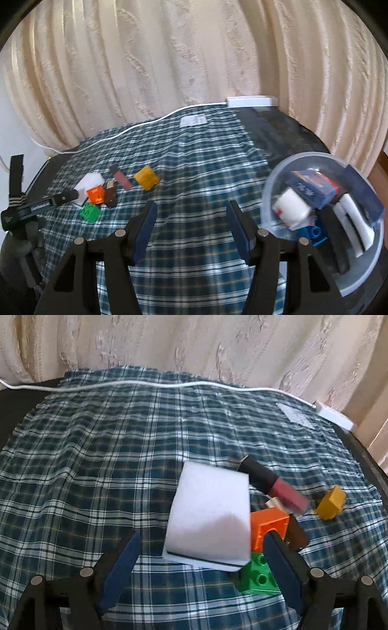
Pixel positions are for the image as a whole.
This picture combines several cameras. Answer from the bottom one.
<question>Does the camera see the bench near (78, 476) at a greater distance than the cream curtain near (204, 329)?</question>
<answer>no</answer>
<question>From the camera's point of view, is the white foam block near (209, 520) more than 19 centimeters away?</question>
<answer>no</answer>
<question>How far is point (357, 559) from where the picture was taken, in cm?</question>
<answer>about 15.6 centimeters</answer>
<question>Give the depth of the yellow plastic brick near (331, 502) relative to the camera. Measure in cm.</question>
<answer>about 17.3 centimeters</answer>
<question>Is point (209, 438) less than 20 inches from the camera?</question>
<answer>yes</answer>
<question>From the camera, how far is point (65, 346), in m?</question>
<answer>about 0.264 meters</answer>
